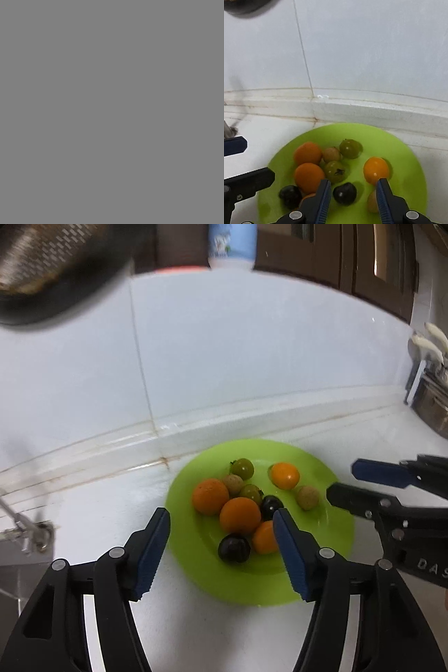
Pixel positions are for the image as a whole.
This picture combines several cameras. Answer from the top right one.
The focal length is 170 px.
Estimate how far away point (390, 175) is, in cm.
21.2
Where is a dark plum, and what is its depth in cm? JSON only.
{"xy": [345, 193], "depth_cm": 18.5}
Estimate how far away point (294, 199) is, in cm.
18.1
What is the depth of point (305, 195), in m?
0.189
